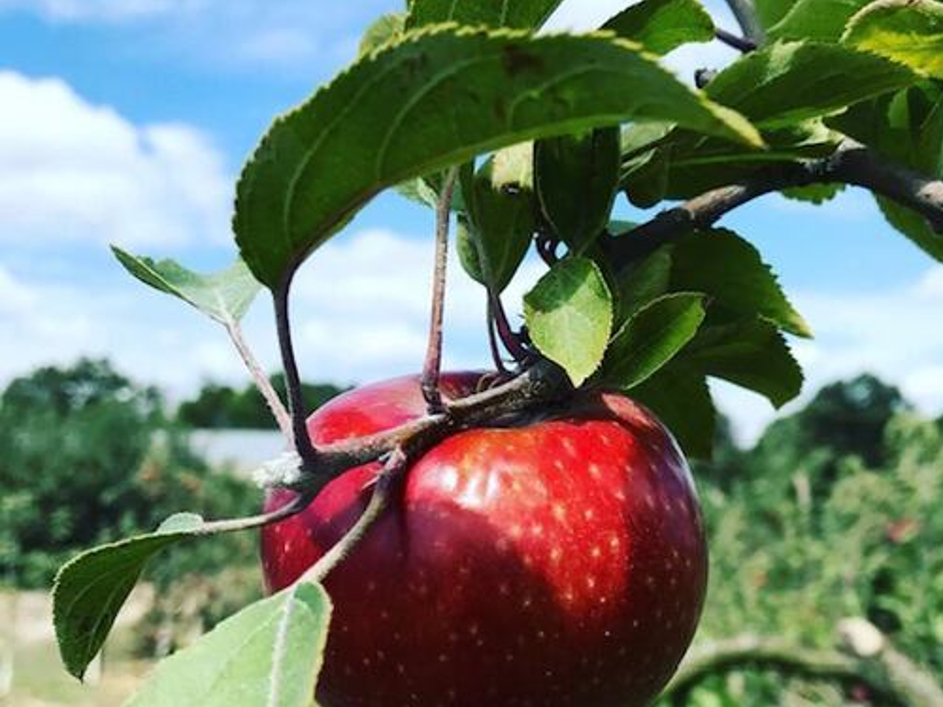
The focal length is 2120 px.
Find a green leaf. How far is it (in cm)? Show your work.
Location: (442, 127)
Edge pixels: (238, 187), (657, 63)
Size in the image = sqrt((657 - 238)^2 + (187 - 63)^2) = 437 px
Physical size ≈ 7.2 cm
Depth = focal length * physical size / size in the image = 2120 * 7.2 / 437 = 34.9 cm
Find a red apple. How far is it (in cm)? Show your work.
Location: (500, 581)
Edge pixels: (327, 645), (696, 509)
Size in the image = sqrt((696 - 327)^2 + (645 - 509)^2) = 393 px
Physical size ≈ 8.3 cm
Depth = focal length * physical size / size in the image = 2120 * 8.3 / 393 = 44.8 cm
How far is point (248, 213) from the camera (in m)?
0.370
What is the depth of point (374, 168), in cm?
36.0
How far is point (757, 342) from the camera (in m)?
0.485
